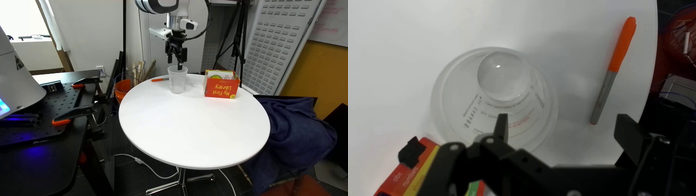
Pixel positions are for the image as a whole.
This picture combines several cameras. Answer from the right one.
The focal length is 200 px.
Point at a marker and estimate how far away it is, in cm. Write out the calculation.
Position in the image: (610, 74)
Endpoints: (591, 123), (633, 17)
Apparent span = sqrt((633 - 591)^2 + (123 - 17)^2) = 114 px
Physical span: about 14.1 cm
Distance = focal length * physical span / apparent span = 200 * 14.1 / 114 = 24.7 cm
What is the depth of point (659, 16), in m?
0.988
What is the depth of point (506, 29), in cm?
23.6
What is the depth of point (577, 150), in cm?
30.1
